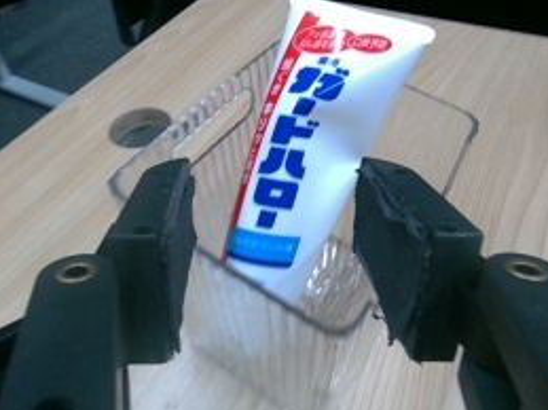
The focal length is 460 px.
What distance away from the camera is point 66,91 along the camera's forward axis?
1.513 m

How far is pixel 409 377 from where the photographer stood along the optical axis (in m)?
0.220

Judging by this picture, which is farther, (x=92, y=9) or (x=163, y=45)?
(x=92, y=9)

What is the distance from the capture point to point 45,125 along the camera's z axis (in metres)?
0.359

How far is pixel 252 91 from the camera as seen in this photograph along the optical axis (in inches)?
8.41

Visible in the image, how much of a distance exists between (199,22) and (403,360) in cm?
37.0

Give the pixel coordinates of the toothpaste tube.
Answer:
(314, 142)

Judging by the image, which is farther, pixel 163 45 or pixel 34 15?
pixel 34 15

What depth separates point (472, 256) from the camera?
0.253 ft

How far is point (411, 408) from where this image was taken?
21.1cm

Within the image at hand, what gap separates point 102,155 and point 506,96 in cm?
30.8

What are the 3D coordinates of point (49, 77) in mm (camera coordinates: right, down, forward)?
(-799, -455, 1576)

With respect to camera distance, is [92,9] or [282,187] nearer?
[282,187]

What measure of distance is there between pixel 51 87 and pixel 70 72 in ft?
0.314

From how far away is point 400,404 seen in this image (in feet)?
0.695

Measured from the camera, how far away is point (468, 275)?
0.257 ft

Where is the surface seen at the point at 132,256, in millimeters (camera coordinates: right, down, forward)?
(-23, 9, 74)

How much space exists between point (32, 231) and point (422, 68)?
0.324 m
